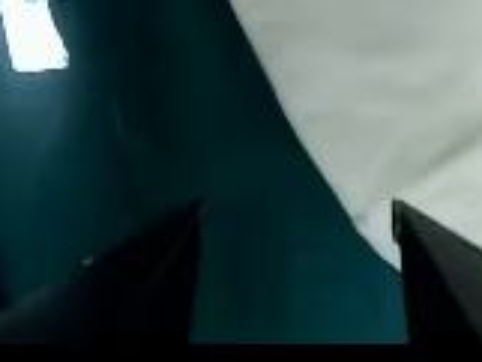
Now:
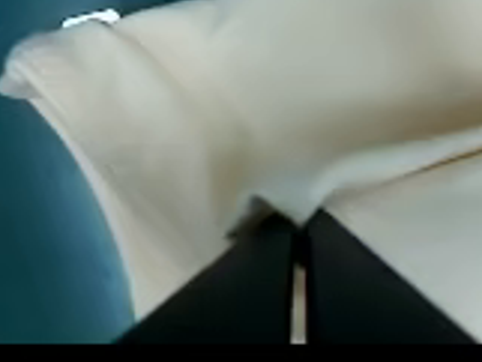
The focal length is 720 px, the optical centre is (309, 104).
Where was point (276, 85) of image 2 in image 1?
out of view
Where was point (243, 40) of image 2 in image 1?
out of view
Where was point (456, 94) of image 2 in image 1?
out of view
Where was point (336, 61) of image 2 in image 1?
out of view
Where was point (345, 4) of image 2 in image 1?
out of view
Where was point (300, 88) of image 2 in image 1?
out of view
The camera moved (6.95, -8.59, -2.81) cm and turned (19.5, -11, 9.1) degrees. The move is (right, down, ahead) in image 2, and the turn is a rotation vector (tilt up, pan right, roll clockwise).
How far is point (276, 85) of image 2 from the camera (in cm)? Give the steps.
Match in image 1: out of view, so can't triangulate
Depth by eye: about 21.2 cm
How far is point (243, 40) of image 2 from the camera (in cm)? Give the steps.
Match in image 1: out of view, so can't triangulate
Depth by eye: about 21.0 cm
